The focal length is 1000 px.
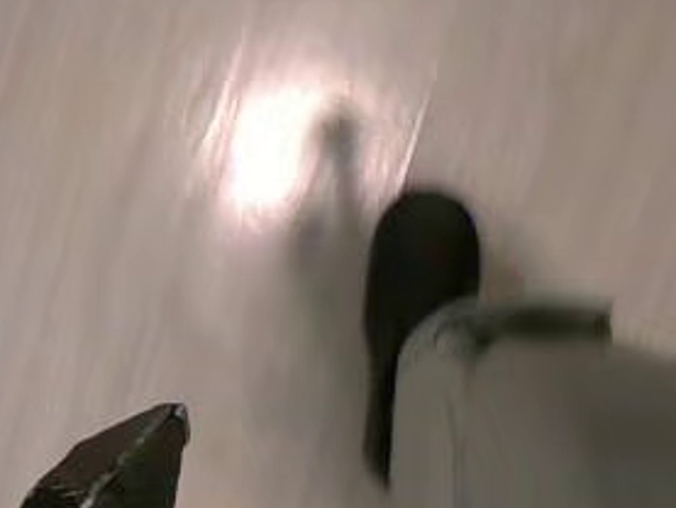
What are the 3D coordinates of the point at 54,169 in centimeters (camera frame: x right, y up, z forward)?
(-17.8, 5.3, 64.3)

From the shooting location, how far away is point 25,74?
2.072 ft

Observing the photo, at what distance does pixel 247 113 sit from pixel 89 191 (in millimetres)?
112

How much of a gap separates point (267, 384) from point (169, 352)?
0.215 feet

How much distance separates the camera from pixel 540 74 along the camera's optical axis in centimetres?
63.1

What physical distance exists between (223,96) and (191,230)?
0.087 metres

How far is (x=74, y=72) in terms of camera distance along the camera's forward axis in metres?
0.630

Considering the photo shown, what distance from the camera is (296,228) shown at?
64.3 centimetres

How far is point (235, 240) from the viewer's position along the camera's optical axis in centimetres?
64.1

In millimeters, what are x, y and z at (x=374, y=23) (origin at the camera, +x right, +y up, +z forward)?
(24, 146, 630)

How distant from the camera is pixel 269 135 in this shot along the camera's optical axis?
63.9 cm

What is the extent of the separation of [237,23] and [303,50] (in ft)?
0.144

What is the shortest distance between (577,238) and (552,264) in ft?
0.078

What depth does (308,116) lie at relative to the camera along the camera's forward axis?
2.091 ft

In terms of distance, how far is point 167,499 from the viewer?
0.109 metres

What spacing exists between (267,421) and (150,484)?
1.829ft

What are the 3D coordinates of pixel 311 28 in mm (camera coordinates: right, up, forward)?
(-16, 142, 631)

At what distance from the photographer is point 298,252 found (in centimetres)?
64.4
